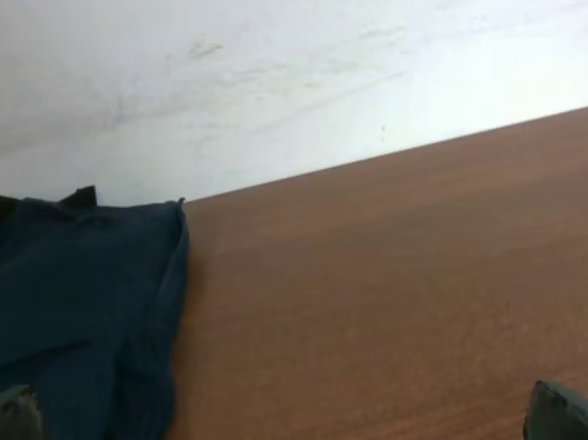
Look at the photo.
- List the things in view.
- A dark blue cloth item, a brown surface, a scuffed white surface and the dark tips of a gripper are in view.
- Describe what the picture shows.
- A dark blue piece of fabric lies at the left of a plain brown surface, with a scuffed white surface beyond it and gripper tips at the lower corners.
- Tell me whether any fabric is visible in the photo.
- Yes, there is fabric visible in the photo.
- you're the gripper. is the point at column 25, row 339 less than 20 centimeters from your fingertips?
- no
